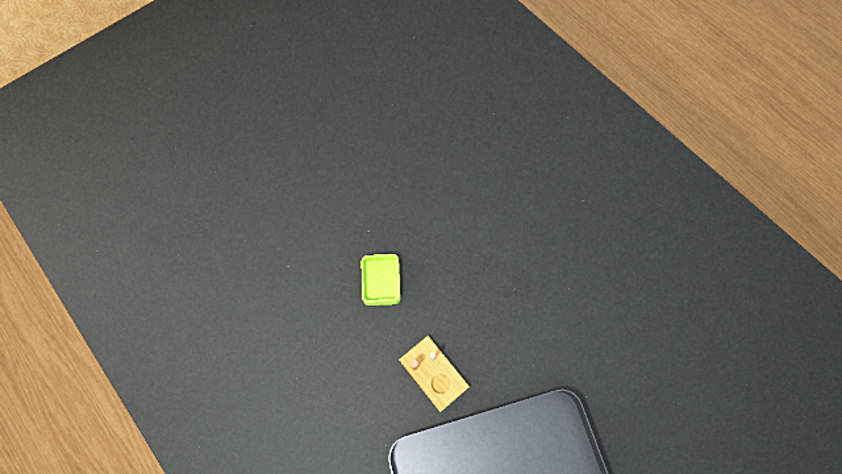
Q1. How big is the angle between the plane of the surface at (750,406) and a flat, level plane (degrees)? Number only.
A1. 0

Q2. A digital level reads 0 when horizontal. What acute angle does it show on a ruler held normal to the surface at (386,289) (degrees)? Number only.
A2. 90

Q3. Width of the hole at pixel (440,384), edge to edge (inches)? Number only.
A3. 1.0

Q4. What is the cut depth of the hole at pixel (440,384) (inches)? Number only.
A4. 0.3

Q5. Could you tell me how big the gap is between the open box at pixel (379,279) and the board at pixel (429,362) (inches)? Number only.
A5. 2.5

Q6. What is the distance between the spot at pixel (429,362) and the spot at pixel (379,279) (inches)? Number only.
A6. 5.4

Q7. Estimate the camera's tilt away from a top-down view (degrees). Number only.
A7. 20

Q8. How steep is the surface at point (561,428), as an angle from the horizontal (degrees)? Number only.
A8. 0

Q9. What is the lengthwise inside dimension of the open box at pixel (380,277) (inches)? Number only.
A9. 2.5

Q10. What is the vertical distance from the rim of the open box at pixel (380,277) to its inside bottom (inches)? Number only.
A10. 0.8

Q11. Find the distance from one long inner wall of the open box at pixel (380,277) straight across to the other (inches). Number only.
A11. 1.9

